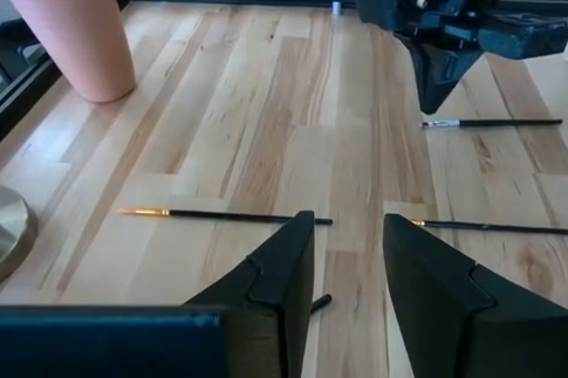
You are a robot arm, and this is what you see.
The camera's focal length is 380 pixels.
Compared with the thin black paintbrush @ column 457, row 122, does the thin dark-handled paintbrush @ column 136, row 212 have more room between it and the photo's top edge?
Yes.

Treating the picture as a map oriented with north at the top, which is further south: the thin dark-handled paintbrush @ column 136, row 212 or the thin black paintbrush @ column 457, row 122?
The thin dark-handled paintbrush.

Between the thin dark-handled paintbrush @ column 136, row 212 and the thin black paintbrush @ column 457, row 122, which has the larger pixel column number, counting from the image's left edge: the thin dark-handled paintbrush @ column 136, row 212 or the thin black paintbrush @ column 457, row 122?
The thin black paintbrush.

If I put my fingers on the right side of the thin dark-handled paintbrush @ column 136, row 212, from the camera's view, are they between the thin dark-handled paintbrush @ column 136, row 212 and the thin black paintbrush @ column 457, row 122?
Yes.

